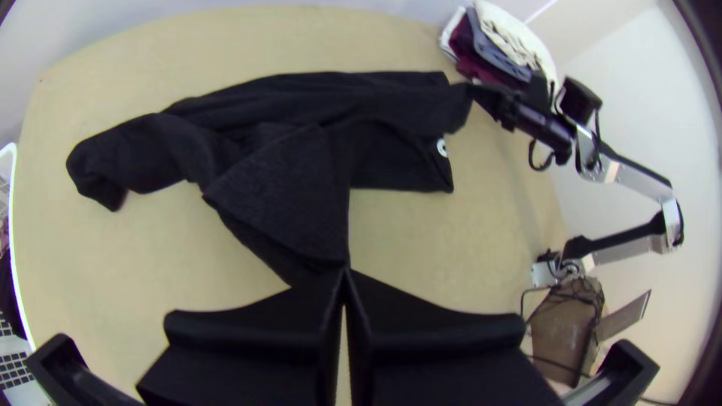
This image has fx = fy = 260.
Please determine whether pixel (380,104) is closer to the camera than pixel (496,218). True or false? true
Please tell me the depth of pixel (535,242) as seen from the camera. roughly 19.4 inches
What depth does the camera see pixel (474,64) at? roughly 18.5 inches
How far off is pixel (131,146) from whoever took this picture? roughly 8.6 inches
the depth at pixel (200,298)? roughly 9.3 inches
